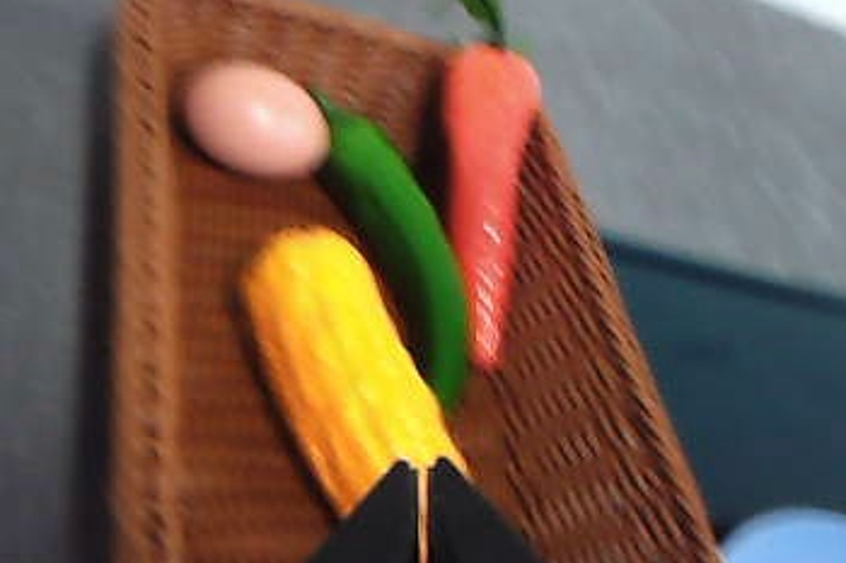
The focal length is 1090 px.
**For this frame, decide whether the end effector is aligned with the egg located at (252, 117) to within 3 cm.**
No

**from the fingertips, is the carrot located at (489, 80) under 20 cm away**
No

**side-to-side offset of the basket located at (569, 443) from fingertips
Roughly is fine. Tell me briefly.**
Estimate: 5 cm right.

**What's the along-axis gap between the gripper tips and the basket located at (569, 443)? Roughly is fine. Tell me briefly.**
25 cm along the approach axis.

